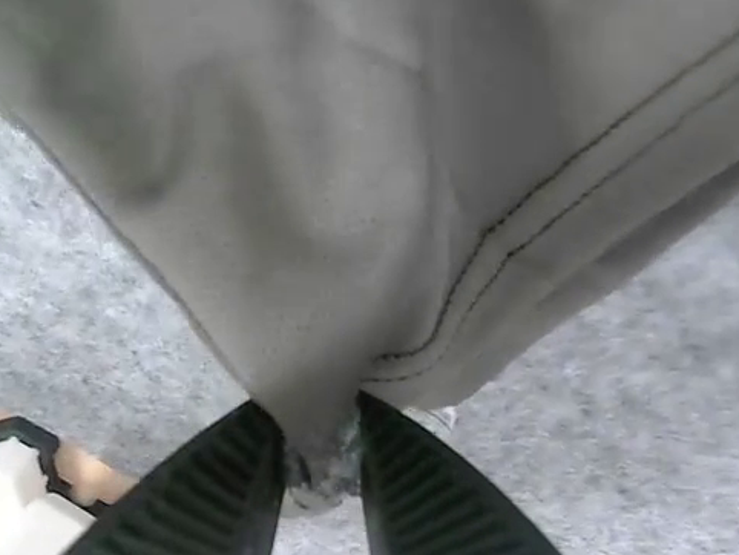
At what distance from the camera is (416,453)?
0.362 ft

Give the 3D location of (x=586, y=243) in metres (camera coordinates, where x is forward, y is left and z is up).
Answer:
(0.151, -0.047, 0.008)

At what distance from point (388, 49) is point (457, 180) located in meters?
0.032

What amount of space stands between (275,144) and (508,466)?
12.6 centimetres

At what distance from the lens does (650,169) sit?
14.2 centimetres

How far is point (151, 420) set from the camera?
229mm

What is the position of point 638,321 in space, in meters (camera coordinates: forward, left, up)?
(0.177, -0.069, -0.011)

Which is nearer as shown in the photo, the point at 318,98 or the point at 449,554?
the point at 449,554

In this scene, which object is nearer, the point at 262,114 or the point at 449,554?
the point at 449,554

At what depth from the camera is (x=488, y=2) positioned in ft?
0.434

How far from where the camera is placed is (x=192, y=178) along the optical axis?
14.9 centimetres

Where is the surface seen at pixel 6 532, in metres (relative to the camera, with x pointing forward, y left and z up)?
(0.247, 0.129, -0.091)

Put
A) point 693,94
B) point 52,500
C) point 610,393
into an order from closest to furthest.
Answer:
point 693,94 → point 610,393 → point 52,500

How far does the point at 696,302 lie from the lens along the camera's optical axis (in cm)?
17.1

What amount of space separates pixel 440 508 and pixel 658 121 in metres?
0.089

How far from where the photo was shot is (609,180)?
0.144 meters

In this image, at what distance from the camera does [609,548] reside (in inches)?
8.91

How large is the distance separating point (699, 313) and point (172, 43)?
0.138 meters

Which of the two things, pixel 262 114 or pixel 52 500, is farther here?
pixel 52 500

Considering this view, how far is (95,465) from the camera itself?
0.249 m

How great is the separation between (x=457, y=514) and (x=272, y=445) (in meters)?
0.033

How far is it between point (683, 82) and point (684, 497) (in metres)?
0.133

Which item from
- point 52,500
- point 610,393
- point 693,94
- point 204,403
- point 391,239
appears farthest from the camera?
point 52,500
